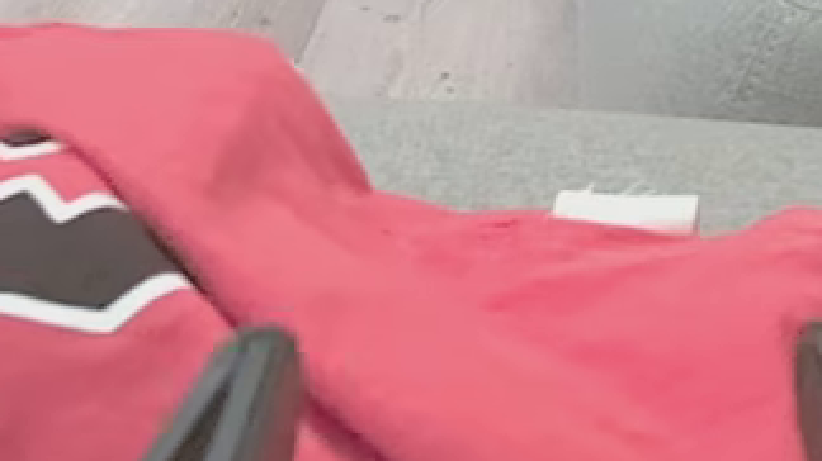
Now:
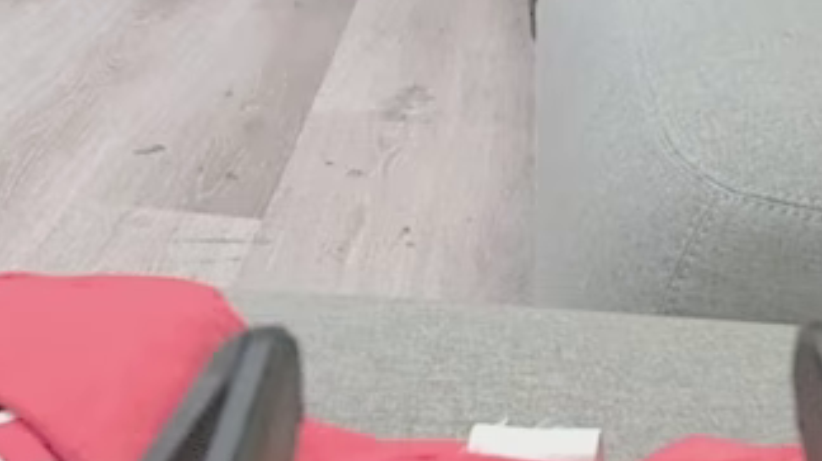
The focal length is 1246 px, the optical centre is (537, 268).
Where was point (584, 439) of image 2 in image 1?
[679, 206]
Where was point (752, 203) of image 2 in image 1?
[820, 20]
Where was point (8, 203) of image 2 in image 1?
hidden
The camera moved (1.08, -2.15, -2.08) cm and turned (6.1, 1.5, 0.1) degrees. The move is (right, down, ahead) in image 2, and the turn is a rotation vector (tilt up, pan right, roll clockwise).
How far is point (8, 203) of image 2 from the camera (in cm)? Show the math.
Match in image 1: hidden, so can't triangulate
Depth by eye ≈ 118.5 cm
